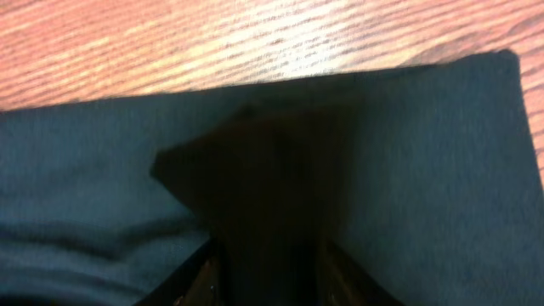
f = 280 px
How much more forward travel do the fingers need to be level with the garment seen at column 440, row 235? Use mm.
The garment seen at column 440, row 235 is 30 millimetres ahead.

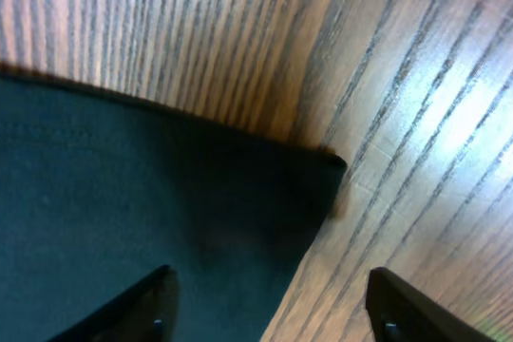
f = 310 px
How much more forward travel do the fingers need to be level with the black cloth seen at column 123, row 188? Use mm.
The black cloth seen at column 123, row 188 is 22 millimetres ahead.

